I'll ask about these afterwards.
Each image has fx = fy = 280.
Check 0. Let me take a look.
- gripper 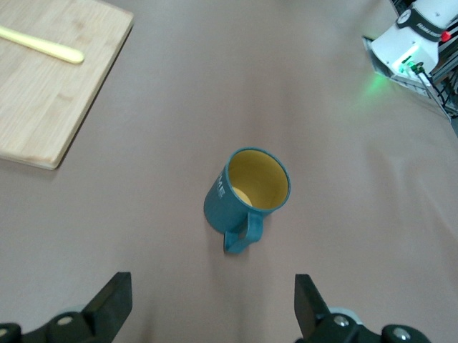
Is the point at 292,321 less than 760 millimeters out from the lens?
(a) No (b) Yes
(b)
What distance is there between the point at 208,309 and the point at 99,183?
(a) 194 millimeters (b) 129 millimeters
(a)
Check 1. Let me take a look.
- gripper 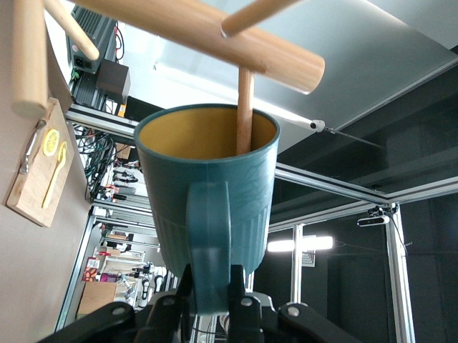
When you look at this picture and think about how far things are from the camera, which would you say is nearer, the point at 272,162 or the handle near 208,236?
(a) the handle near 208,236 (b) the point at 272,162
(a)
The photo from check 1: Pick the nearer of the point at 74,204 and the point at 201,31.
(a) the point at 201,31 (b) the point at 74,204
(a)
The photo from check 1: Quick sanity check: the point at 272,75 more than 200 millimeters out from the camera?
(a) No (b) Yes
(a)
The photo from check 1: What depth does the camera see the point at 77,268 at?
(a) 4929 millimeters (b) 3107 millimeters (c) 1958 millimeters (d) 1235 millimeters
(c)
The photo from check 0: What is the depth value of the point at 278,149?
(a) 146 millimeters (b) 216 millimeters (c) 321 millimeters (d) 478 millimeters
(d)
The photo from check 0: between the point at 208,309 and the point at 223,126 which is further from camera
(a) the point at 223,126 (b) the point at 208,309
(a)
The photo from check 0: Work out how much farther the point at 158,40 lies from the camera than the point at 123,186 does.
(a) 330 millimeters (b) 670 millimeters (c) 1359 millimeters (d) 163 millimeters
(d)
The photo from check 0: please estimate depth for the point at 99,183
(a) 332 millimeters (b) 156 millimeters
(a)
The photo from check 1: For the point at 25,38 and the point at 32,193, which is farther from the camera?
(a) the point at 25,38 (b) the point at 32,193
(b)
